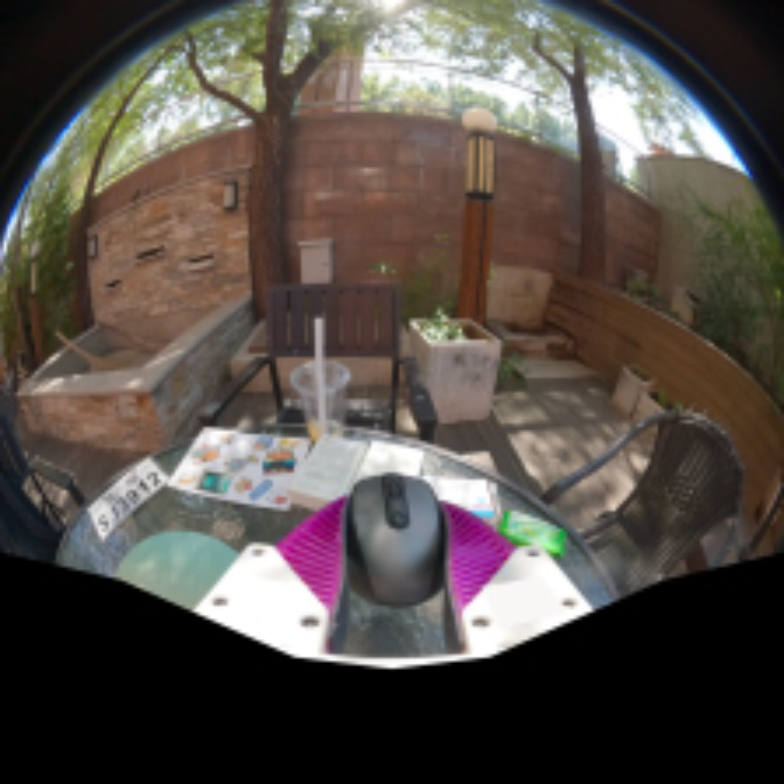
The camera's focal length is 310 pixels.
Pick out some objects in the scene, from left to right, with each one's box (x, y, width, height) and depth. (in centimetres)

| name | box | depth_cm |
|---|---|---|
| green round placemat | [116, 532, 122, 77] | 24.4 |
| sticker sheet | [168, 427, 144, 84] | 41.2 |
| dark wooden armchair | [200, 284, 238, 157] | 105.7 |
| clear plastic cup | [290, 360, 60, 81] | 46.4 |
| white square planter | [410, 318, 90, 106] | 166.7 |
| wooden lamp post | [458, 108, 39, 214] | 180.0 |
| green packet | [497, 511, 70, 45] | 32.4 |
| white square planter | [612, 368, 42, 48] | 184.8 |

